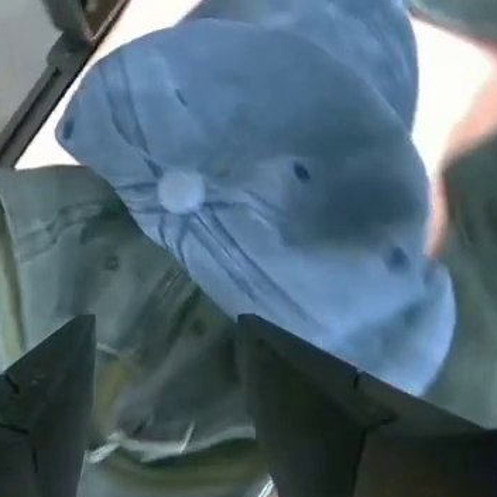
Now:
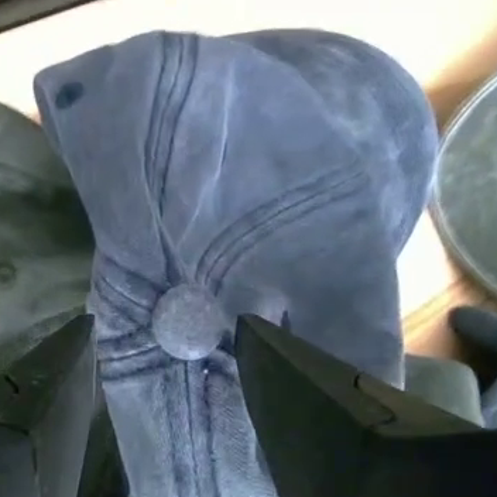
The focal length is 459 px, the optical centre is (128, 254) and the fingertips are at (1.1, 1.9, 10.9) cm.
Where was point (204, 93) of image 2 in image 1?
[140, 74]
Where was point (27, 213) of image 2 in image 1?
[108, 224]
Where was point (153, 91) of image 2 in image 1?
[103, 93]
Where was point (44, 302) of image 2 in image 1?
[146, 272]
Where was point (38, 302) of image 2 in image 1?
[142, 273]
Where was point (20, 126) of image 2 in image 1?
[70, 172]
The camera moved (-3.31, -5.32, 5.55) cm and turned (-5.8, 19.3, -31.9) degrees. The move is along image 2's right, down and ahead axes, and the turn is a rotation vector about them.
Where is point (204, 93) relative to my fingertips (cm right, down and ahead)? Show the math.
Same point in image 1: (140, 74)
Lens distortion: small
Corrected for the turn = (140, 74) rotated by (5.8, -19.3, 31.9) degrees = (101, 10)
Parallax in x = 101 - 204 = -103 px
Pixels from centre = 101 - 128 = -27 px
Depth = (focal length * move right - pixels from centre * move ahead) / parallax = (459 * (-3.31) - (-27) * 5.55) / (-103) = (-1519.29 - (-149.85)) / (-103) = -1369.44 / (-103) = 13.3 cm
Right of the camera = (x - centre x) * depth / focal length = (204 - 128) * 13.3 / 459 = 2.2 cm
Down from the camera = (y - centre y) * depth / focal length = (93 - 254) * 13.3 / 459 = -4.7 cm
From the fingertips = (right, down, depth) - fingertips = (2.2, -4.7, 13.3) - (1.1, 1.9, 10.9) = (1.1, -6.6, 2.4) cm
Between the fingers? no
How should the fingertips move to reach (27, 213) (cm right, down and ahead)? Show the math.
Same point in image 1: (108, 224)
Lens distortion: small
Corrected for the turn = (108, 224) rotated by (5.8, -19.3, 31.9) degrees = (-14, 124)
Parallax in y = 124 - 213 = -89 px
Pixels from centre = 124 - 254 = -130 px
Depth = (focal length * move down - pixels from centre * move ahead) / parallax = (459 * (-5.32) - (-130) * 5.55) / (-89) = (-2441.88 - (-721.5)) / (-89) = -1720.38 / (-89) = 19.3 cm
Right of the camera = (x - centre x) * depth / focal length = (27 - 128) * 19.3 / 459 = -4.2 cm
Down from the camera = (y - centre y) * depth / focal length = (213 - 254) * 19.3 / 459 = -1.7 cm
From the fingertips = (right, down, depth) - fingertips = (-4.2, -1.7, 19.3) - (1.1, 1.9, 10.9) = (-5.3, -3.6, 8.4) cm
Between the fingers? no
